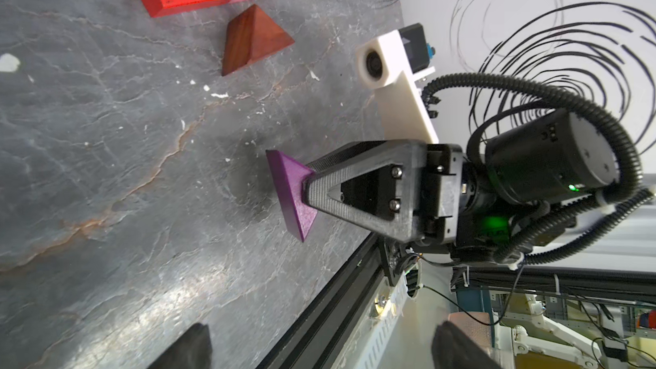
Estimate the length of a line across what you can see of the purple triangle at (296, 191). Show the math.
True size ≈ 4.5 cm
Endpoints: (287, 156), (308, 231)
Size in the image = √((308 - 287)² + (231 - 156)²) = 78 px
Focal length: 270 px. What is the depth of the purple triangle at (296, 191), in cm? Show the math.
Distance = focal length · true size / size in the image = 270 · 4.5 / 78 = 15.6 cm
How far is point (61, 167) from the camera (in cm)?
11.5
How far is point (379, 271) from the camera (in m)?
0.357
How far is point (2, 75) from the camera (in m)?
0.104
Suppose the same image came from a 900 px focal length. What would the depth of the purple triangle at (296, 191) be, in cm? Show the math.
Distance = focal length · true size / size in the image = 900 · 4.5 / 78 = 51.9 cm
